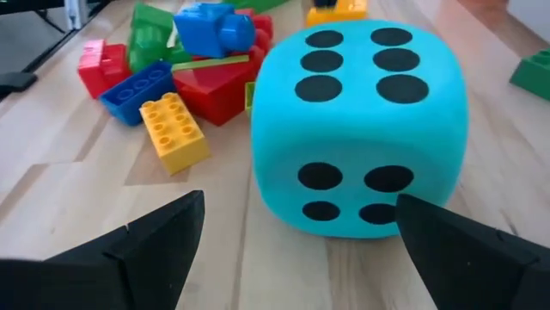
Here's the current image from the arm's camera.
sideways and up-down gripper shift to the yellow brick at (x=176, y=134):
7.8 cm left / 0.2 cm up.
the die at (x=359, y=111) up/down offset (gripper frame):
3.7 cm up.
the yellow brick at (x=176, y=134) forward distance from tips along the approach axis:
8.7 cm.
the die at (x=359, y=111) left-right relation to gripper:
Right.
